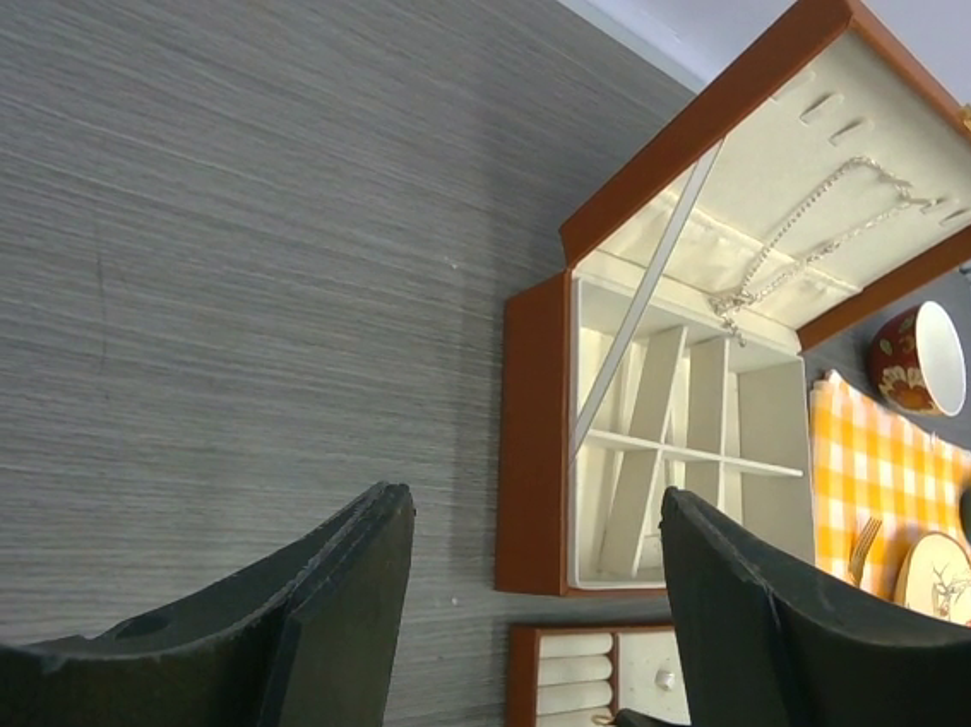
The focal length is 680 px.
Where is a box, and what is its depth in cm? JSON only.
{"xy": [824, 180], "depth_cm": 35.4}
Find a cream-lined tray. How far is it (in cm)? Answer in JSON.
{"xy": [572, 674], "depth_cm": 37.1}
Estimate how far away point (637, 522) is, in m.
0.396
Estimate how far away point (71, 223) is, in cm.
27.0
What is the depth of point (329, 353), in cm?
33.1
